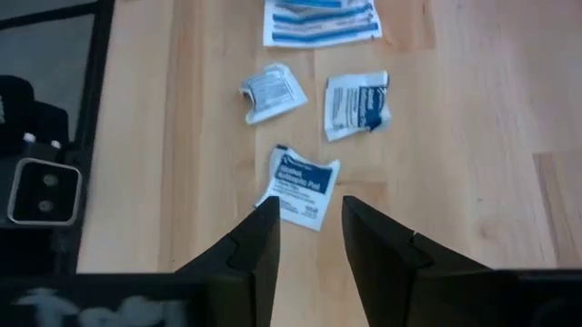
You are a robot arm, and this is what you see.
Is the gripper going to be short of the white-blue sachet located at (297, 185) even after moving 0.2 m in the direction it points? Return a boolean.
false
How far is the white-blue sachet located at (297, 185) displaced sideways from the gripper fingers?
0.006 m left or so.
